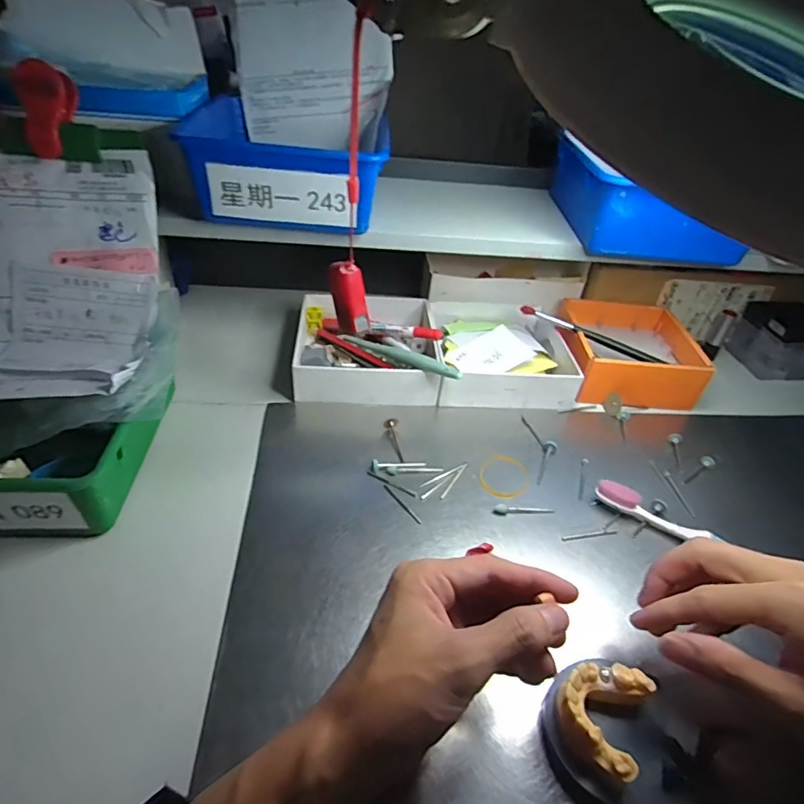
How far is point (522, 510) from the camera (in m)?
0.380
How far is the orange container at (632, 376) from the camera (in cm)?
52.6
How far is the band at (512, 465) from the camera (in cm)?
41.4
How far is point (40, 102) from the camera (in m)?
0.352
